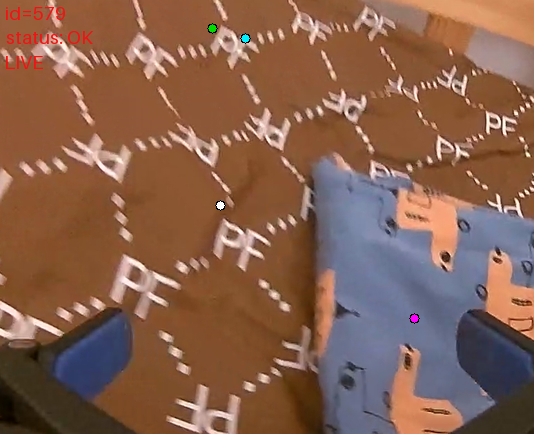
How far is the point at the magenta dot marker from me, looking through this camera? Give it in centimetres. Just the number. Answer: 27.0
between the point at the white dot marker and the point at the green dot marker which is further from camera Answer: point at the green dot marker
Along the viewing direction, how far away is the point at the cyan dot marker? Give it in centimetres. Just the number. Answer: 37.8
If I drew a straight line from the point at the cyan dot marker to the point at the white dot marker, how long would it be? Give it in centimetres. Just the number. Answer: 15.0
